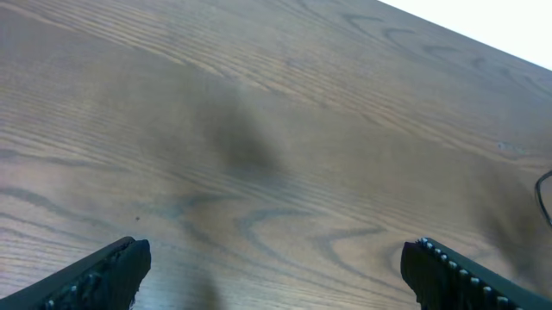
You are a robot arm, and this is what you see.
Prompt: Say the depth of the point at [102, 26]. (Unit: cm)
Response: The camera is 41.1 cm from the point at [102, 26].

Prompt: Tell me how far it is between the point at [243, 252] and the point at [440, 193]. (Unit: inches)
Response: 13.4 in

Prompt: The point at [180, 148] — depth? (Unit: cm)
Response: It's roughly 37.1 cm from the lens.

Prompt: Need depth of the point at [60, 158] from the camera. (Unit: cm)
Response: It's about 32.6 cm away.

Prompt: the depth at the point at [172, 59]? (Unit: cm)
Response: Maybe 42.2 cm.

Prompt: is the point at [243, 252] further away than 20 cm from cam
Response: yes

